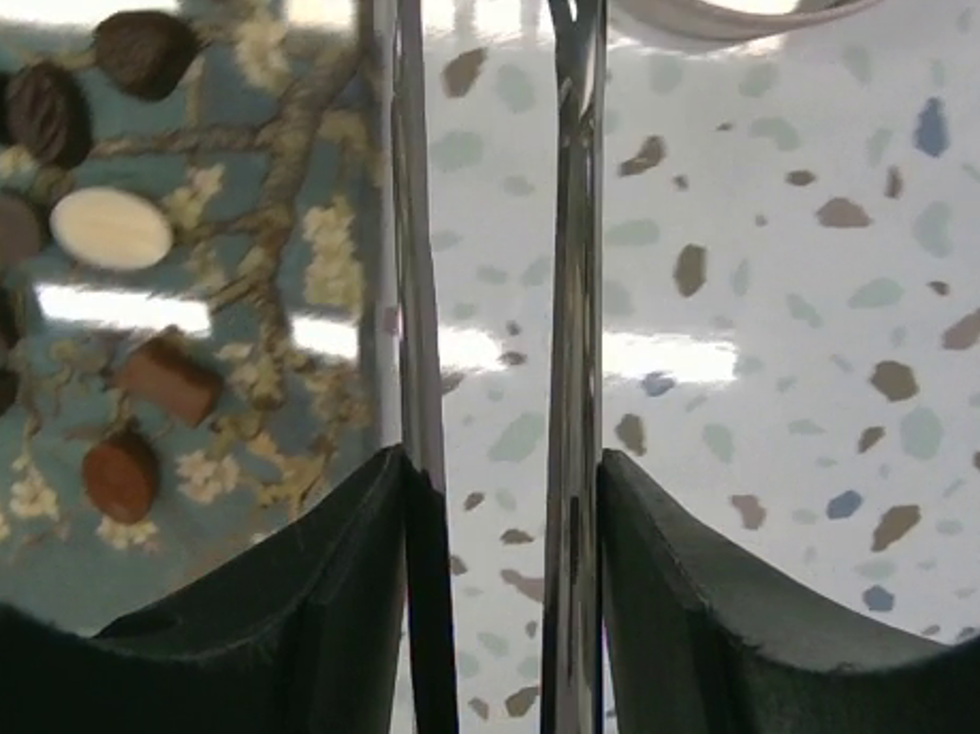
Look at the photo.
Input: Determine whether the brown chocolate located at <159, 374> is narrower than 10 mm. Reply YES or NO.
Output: NO
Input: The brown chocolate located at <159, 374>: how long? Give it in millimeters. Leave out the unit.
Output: 35
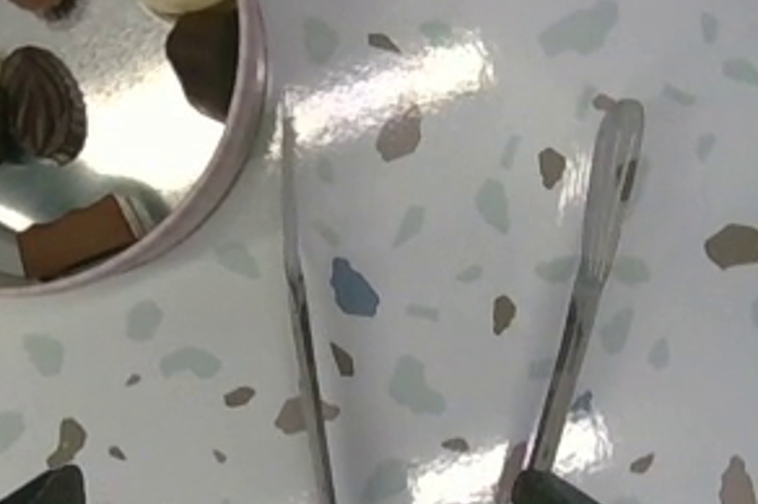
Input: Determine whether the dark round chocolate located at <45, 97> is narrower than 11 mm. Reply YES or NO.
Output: NO
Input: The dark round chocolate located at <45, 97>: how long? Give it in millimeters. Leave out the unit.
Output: 33
